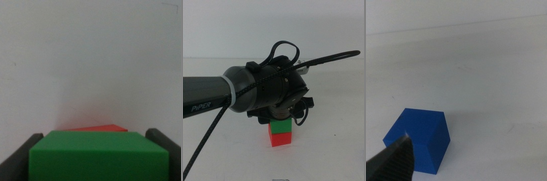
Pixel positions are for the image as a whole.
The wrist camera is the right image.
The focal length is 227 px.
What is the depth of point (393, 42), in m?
0.555
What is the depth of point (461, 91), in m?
0.366
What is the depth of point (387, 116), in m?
0.336
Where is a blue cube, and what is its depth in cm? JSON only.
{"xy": [418, 143], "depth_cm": 22.3}
